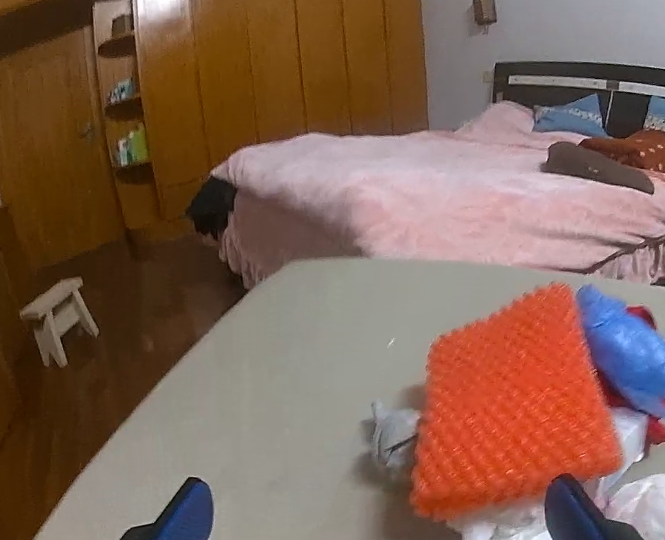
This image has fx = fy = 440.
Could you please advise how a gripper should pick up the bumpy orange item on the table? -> Please grip it gently by an edge and lift it slowly, as it looks soft and is resting against other items.
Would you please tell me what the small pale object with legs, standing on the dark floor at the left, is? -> It is a small stool.
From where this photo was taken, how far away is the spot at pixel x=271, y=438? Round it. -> 29 cm
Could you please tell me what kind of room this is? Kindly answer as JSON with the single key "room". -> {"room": "bedroom"}
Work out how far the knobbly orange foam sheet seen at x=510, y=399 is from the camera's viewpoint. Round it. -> 19 cm
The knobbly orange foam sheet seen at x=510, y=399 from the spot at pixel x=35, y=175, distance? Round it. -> 368 cm
